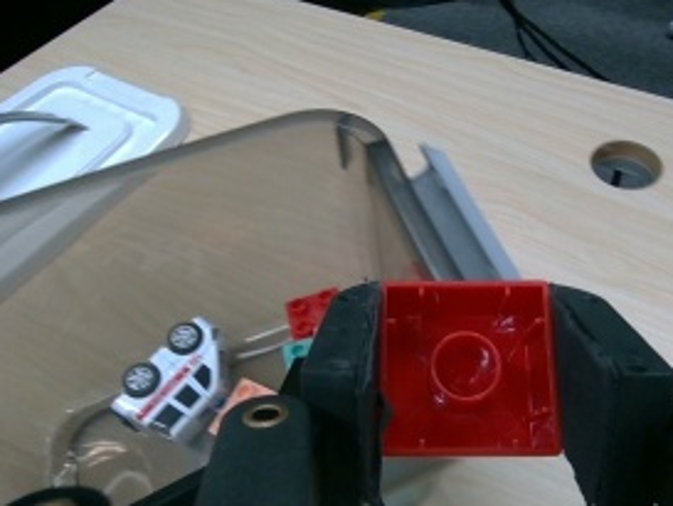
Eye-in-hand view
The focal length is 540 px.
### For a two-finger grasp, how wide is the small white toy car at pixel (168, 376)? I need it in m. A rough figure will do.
Looks like 0.06 m.

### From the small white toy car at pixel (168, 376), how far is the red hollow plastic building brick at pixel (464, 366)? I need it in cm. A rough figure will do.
Roughly 21 cm in a straight line.

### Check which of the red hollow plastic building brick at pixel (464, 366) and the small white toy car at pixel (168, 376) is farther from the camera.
The small white toy car, I'd say.

